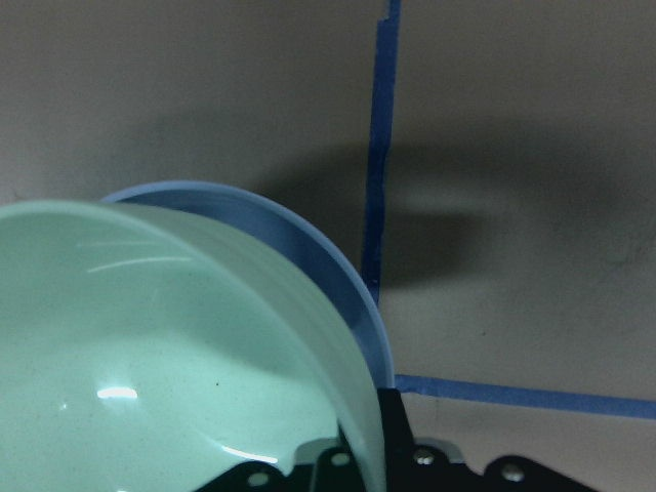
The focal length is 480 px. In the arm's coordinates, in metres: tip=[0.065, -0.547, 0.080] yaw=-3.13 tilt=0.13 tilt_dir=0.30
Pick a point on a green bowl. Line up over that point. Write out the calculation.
Green bowl: at (155, 349)
Going straight down, the gripper lands at: (376, 334)
Error right in the image ≈ -0.085 m
Error up in the image ≈ 0.015 m, ignoring height (the point only appears below the landing spot because of the viewpoint)
Image right, in the arm's axes = (cos(yaw), sin(yaw)) = (cos(-3.13), sin(-3.13)) = (-1.000, -0.012)
Image up, in the arm's axes = (-sin(yaw), cos(yaw)) = (0.012, -1.000)
Move = error right × image right + error up × image up = -0.085 × (-1.000, -0.012) + 0.015 × (0.012, -1.000) = (0.085, -0.014) m
New position = tip + move = (0.065, -0.547) + (0.085, -0.014) = (0.150, -0.561) m
Distance to move = √(0.085² + (-0.014)²) = 0.086 m
Lined up before moving (within 0.02 m)? 0.086 ≥ 0.02, so no
